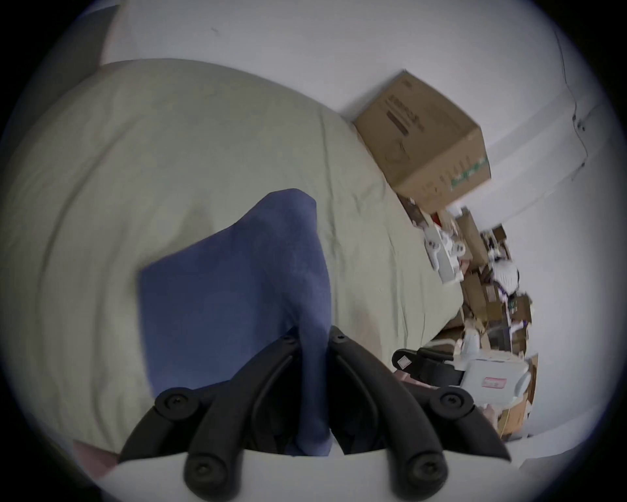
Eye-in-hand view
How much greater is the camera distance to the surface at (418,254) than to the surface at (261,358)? ~52.4 cm
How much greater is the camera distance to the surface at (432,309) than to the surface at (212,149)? ~22.5 cm
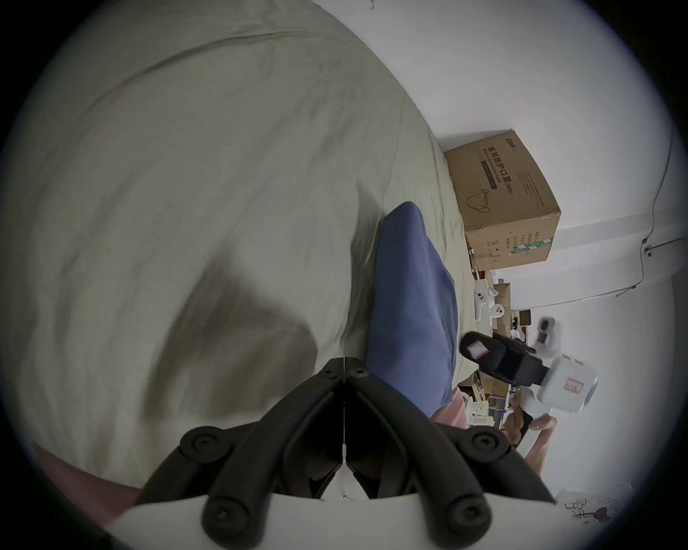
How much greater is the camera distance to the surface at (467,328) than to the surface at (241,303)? ~44.4 cm
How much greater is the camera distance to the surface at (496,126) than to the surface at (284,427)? ~66.6 cm
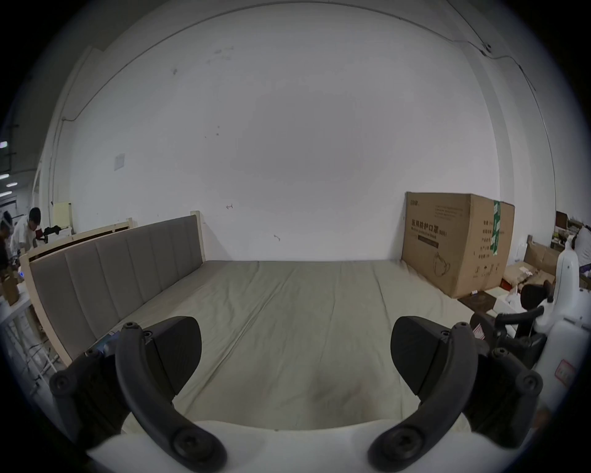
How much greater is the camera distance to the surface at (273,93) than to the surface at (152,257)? ~27.0 cm
